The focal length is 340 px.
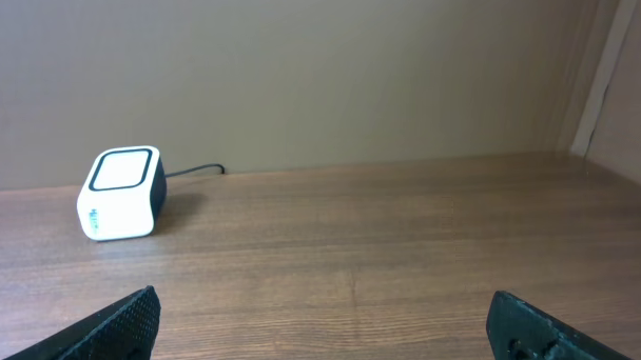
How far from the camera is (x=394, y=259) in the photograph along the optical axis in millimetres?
388

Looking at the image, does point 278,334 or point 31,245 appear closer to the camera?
point 278,334

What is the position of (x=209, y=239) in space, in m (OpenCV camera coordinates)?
(-0.143, 0.077, 0.440)

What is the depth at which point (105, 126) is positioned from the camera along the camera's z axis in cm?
57.6

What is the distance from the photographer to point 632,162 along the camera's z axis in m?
0.55

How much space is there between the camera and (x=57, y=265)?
1.331 feet

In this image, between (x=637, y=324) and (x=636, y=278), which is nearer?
(x=637, y=324)

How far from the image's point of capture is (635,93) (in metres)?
0.54

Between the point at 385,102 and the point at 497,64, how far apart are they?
0.20 meters

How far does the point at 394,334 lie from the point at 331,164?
0.38 m

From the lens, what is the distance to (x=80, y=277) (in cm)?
38.4

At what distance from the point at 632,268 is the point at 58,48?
2.632 feet

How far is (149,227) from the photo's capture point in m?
0.45

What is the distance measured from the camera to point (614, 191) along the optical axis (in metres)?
0.51

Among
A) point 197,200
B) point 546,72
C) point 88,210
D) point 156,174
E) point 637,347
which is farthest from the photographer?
point 546,72

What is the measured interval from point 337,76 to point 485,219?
316mm

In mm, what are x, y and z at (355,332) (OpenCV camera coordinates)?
(32, 135, 301)
